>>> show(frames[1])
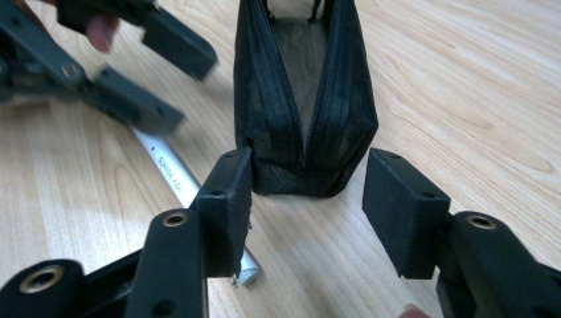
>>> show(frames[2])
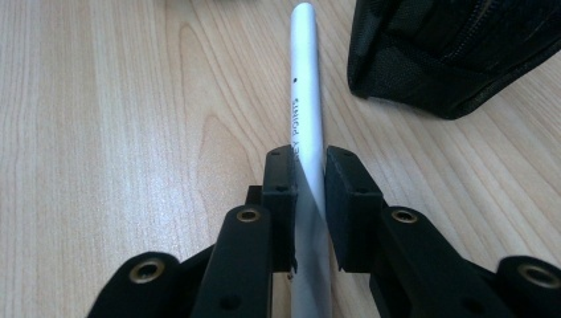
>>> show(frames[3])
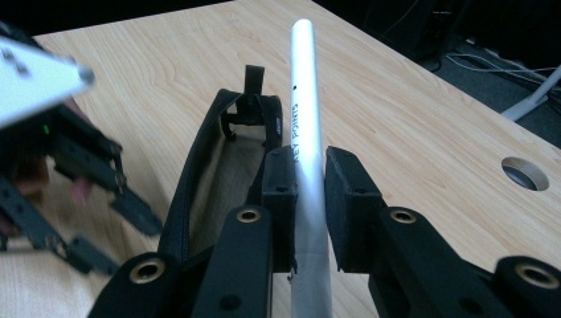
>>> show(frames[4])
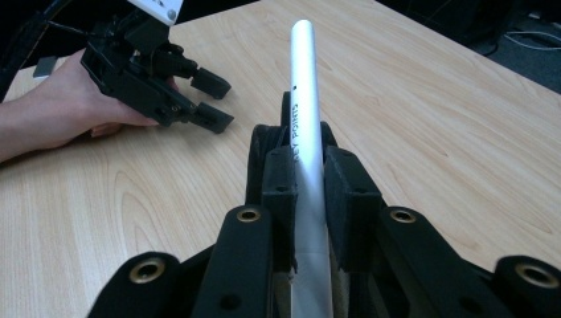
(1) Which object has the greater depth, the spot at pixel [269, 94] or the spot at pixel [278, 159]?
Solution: The spot at pixel [269, 94]
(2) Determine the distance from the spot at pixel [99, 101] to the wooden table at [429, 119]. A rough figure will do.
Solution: Approx. 336 mm
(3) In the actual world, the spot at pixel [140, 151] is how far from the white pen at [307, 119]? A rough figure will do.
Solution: Approx. 241 mm
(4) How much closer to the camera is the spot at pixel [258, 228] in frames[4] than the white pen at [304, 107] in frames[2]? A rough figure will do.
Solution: 32 mm
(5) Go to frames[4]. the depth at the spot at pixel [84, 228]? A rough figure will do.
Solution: Approx. 242 mm
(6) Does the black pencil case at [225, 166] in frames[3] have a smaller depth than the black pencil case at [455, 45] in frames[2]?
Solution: No
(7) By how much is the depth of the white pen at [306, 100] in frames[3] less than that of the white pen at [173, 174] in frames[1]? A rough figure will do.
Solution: 59 mm
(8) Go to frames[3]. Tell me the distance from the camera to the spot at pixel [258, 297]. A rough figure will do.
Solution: Approx. 49 mm
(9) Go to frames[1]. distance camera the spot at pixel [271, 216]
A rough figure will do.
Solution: Approx. 161 mm
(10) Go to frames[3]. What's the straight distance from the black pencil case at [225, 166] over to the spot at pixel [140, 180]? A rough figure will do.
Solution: Approx. 81 mm
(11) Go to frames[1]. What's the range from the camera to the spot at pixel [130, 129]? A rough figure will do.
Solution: Approx. 202 mm
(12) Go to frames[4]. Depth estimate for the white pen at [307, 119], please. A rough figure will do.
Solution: Approx. 109 mm
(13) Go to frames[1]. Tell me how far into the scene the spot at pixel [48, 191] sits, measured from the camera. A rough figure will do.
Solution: Approx. 174 mm
